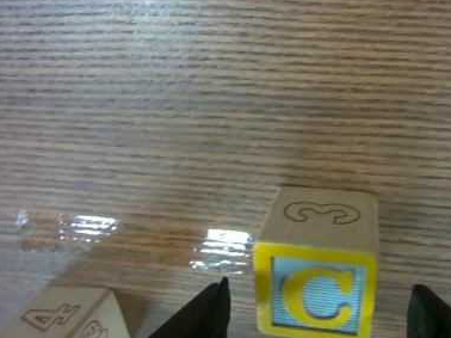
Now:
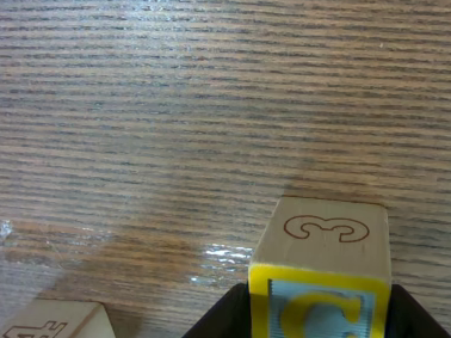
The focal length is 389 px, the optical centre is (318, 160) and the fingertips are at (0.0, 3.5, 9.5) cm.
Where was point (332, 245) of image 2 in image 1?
[327, 226]
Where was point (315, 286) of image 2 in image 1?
[312, 262]
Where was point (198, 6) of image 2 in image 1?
[202, 12]
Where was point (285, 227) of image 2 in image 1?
[285, 212]
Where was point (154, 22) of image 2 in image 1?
[162, 26]
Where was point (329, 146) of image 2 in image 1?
[322, 137]
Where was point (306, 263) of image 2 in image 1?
[304, 242]
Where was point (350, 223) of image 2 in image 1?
[343, 208]
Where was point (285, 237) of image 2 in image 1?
[285, 220]
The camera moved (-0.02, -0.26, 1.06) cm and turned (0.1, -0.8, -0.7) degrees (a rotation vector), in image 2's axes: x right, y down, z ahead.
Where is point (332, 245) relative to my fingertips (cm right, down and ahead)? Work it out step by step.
Match in image 1: (327, 226)
Lens distortion: small
Corrected for the turn = (327, 226) rotated by (-0.1, 0.8, 0.7) degrees = (332, 227)
Parallax in y = 227 − 245 = -18 px
Pixels from centre = 227 − 160 = 67 px
Depth = (focal length × move down − pixels from centre × move ahead) ÷ parallax = (389 × (-0.26) − 67 × 1.06) ÷ (-18) = (-101.14 − 71.02) ÷ (-18) = -172.16 ÷ (-18) = 9.6 cm
Right of the camera = (x − centre x) × depth ÷ focal length = (332 − 318) × 9.6 ÷ 389 = 0.3 cm
Down from the camera = (y − centre y) × depth ÷ focal length = (245 − 160) × 9.6 ÷ 389 = 2.1 cm
Offset = (right, down, depth) − fingertips = (0.3, 2.1, 9.6) − (0.0, 3.5, 9.5) = (0.3, -1.4, 0.1) cm
Would closing now pinch that exact spot? maybe
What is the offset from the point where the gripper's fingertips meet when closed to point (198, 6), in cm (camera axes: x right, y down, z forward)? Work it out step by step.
Match in image 1: (202, 12)
Lens distortion: small
Corrected for the turn = (202, 12) rotated by (-0.1, 0.8, 0.7) degrees = (210, 12)
Parallax in x = 210 − 198 = 12 px
Pixels from centre = 210 − 318 = -108 px
Depth = (focal length × move right − pixels from centre × move ahead) ÷ parallax = (389 × (-0.02) − (-108) × 1.06) ÷ 12 = (-7.78 − (-114.48)) ÷ 12 = 106.7 ÷ 12 = 8.9 cm
Right of the camera = (x − centre x) × depth ÷ focal length = (198 − 318) × 8.9 ÷ 389 = -2.7 cm
Down from the camera = (y − centre y) × depth ÷ focal length = (6 − 160) × 8.9 ÷ 389 = -3.5 cm
Offset = (right, down, depth) − fingertips = (-2.7, -3.5, 8.9) − (0.0, 3.5, 9.5) = (-2.7, -7.0, -0.6) cm
Would closing now pinch that exact spot? no
